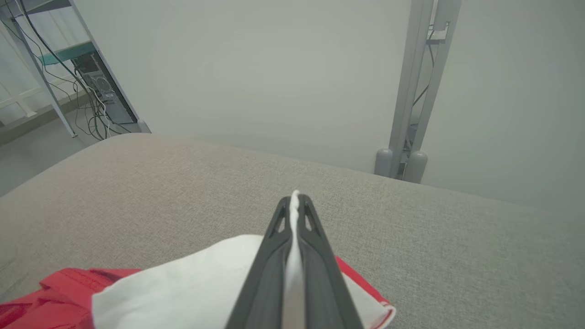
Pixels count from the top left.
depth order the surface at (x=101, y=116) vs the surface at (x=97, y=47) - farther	The surface at (x=101, y=116).
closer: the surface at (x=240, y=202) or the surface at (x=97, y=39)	The surface at (x=240, y=202).
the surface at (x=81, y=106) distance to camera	184.7 cm.
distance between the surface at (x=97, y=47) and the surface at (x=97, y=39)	3.8 cm.
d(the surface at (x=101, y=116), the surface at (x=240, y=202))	185.0 cm.
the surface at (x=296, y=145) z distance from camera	68.1 cm.
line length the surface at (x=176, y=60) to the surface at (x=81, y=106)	188.2 cm.
